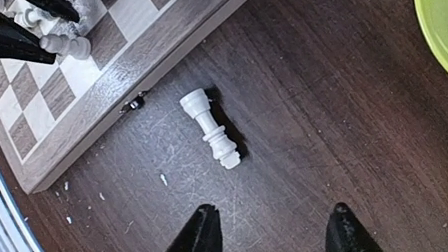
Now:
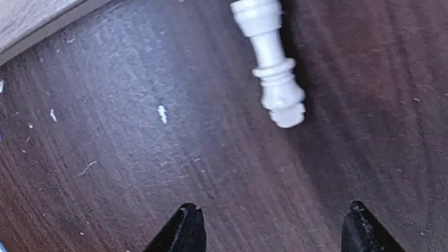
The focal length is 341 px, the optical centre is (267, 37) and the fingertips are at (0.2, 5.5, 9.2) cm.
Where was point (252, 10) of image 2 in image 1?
[189, 102]
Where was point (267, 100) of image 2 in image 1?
[214, 153]
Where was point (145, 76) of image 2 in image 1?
[148, 158]
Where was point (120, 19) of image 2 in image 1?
[127, 127]
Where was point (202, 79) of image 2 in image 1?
[180, 152]
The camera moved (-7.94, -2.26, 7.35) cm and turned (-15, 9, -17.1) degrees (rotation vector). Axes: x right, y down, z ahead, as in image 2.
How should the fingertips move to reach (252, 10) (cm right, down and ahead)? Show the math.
Match in image 1: (189, 102)
Lens distortion: small
Without the rotation = (189, 102) rotated by (15, -9, 17.1) degrees = (128, -21)
Parallax in x = 128 - 252 = -124 px
Pixels from centre = 128 - 267 = -139 px
Depth = (focal length × move right - pixels from centre × move ahead) / parallax = (341 × (-7.94) - (-139) × 7.35) / (-124) = (-2707.54 - (-1021.65)) / (-124) = -1685.89 / (-124) = 13.6 cm
Right of the camera = (x - centre x) × depth / focal length = (252 - 267) × 13.6 / 341 = -0.6 cm
Down from the camera = (y - centre y) × depth / focal length = (10 - 37) × 13.6 / 341 = -1.1 cm
From the fingertips = (right, down, depth) - fingertips = (-0.6, -1.1, 13.6) - (0.2, 5.5, 9.2) = (-0.8, -6.6, 4.4) cm
Between the fingers? no
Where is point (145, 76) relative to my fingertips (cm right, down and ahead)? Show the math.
Match in image 1: (148, 158)
Lens distortion: too large to triangulate
Depth ≈ 14.7 cm
Right of the camera ≈ -5.5 cm
Down from the camera ≈ 1.8 cm
From the fingertips = (right, down, depth) - fingertips = (-5.5, 1.8, 14.7) - (0.2, 5.5, 9.2) = (-5.7, -3.7, 5.5) cm
Between the fingers? no
